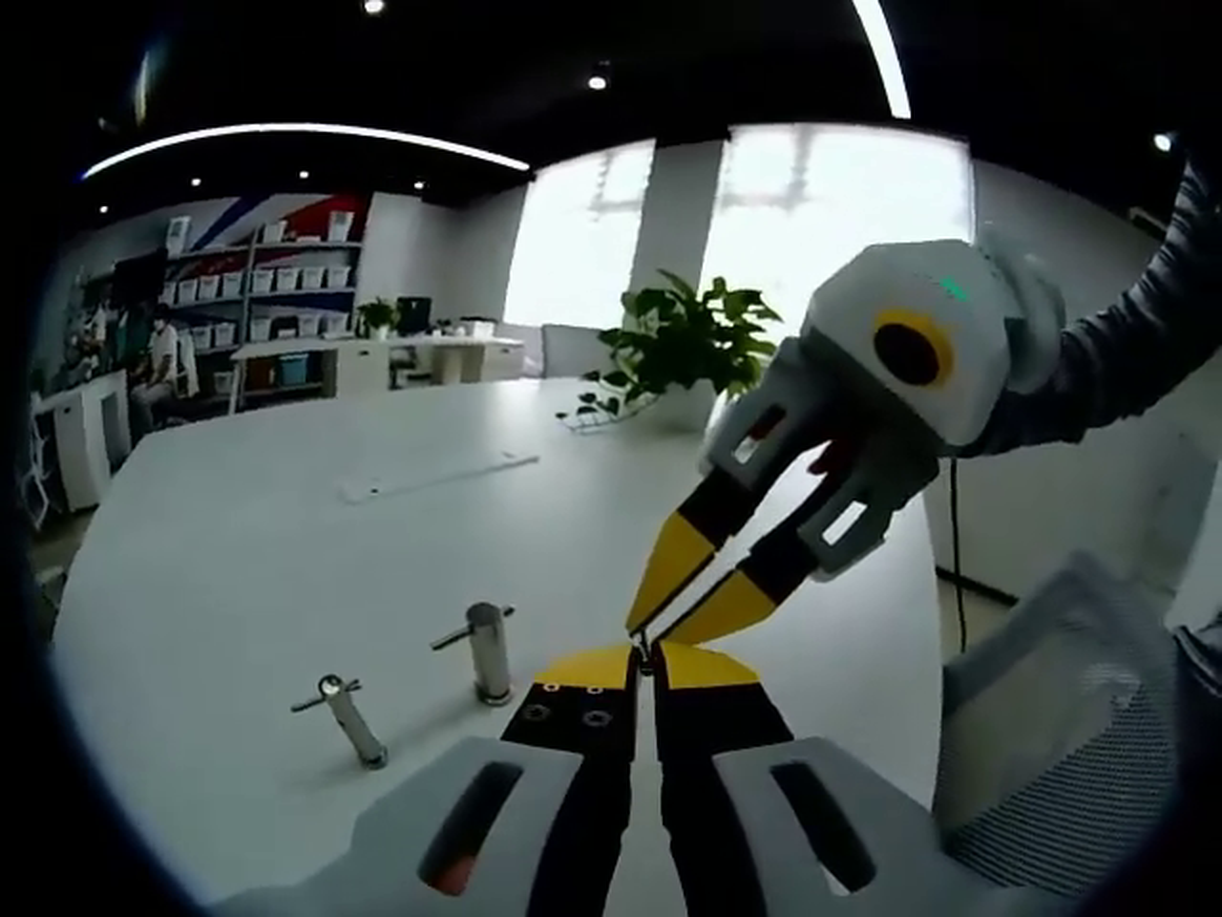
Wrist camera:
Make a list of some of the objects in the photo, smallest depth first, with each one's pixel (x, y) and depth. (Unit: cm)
metal cylinder with pin: [484, 629], 17.9 cm
green potted plant: [682, 346], 81.9 cm
green potted plant: [379, 316], 257.1 cm
white desk: [455, 358], 320.1 cm
white storage bin: [340, 224], 320.7 cm
white storage bin: [337, 276], 339.8 cm

